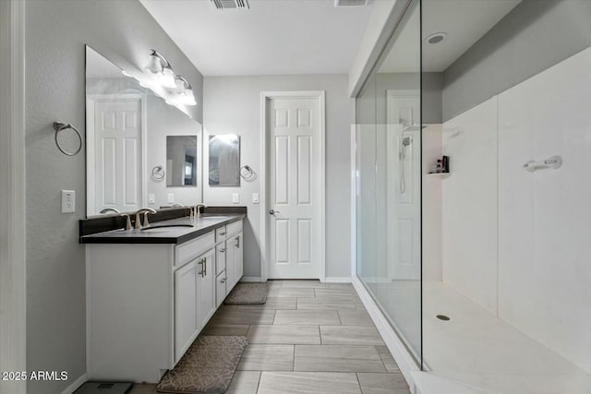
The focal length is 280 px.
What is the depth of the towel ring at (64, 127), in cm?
145.4
